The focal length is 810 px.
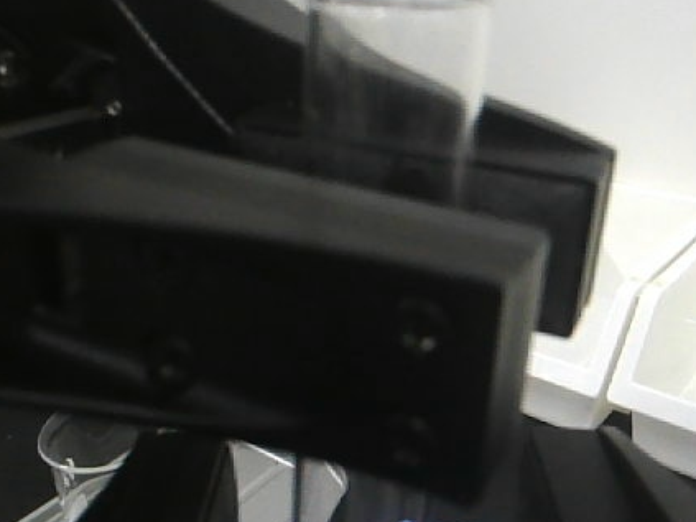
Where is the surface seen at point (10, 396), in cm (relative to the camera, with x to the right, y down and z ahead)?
(-3.3, 1.3, 8.0)

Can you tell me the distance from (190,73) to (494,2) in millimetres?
664

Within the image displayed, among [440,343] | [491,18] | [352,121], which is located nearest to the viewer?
[440,343]

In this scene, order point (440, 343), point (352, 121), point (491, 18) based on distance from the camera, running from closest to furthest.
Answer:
point (440, 343), point (352, 121), point (491, 18)

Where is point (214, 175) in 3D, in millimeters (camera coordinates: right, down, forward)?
(-12, -8, 76)

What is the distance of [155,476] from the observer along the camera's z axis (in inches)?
3.78

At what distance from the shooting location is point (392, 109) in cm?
9.2

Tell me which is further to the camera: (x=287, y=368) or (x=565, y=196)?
(x=565, y=196)

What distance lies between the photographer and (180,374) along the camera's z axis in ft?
0.240

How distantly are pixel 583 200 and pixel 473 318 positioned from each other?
0.054 m

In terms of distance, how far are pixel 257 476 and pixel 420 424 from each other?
518 millimetres

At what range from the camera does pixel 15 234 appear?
0.232 feet

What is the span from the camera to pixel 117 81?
14.3 cm

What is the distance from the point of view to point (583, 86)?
0.716 metres

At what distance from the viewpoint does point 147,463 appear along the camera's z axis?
9.8 centimetres

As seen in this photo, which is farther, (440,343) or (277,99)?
(277,99)

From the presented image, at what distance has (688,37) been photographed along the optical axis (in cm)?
64.3

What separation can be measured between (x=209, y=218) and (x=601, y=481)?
0.184ft

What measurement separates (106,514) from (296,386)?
0.031 m

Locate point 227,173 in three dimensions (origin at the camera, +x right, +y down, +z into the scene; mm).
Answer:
(-11, -8, 77)

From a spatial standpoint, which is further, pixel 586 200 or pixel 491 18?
pixel 491 18

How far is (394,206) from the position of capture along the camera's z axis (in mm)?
74

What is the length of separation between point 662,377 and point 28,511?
444 millimetres
